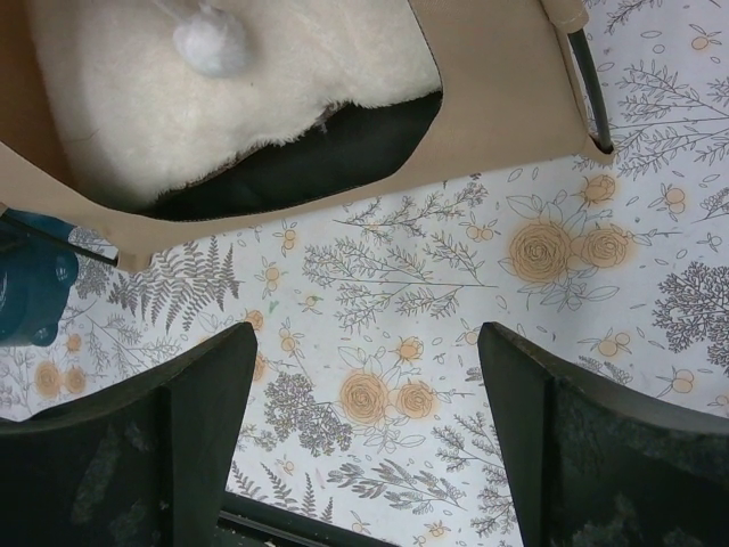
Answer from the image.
* **deeper object, the spot at pixel (x=130, y=217) vs the spot at pixel (x=280, y=47):** the spot at pixel (x=130, y=217)
* **the spot at pixel (x=196, y=105)–the spot at pixel (x=31, y=394) distance:** 0.396 meters
* **estimated 3D distance, the spot at pixel (x=95, y=492) to the spot at pixel (x=280, y=47):** 0.266 meters
* **the spot at pixel (x=31, y=394) z-depth:** 0.478 meters
* **the spot at pixel (x=460, y=217) range from camera:** 0.328 meters
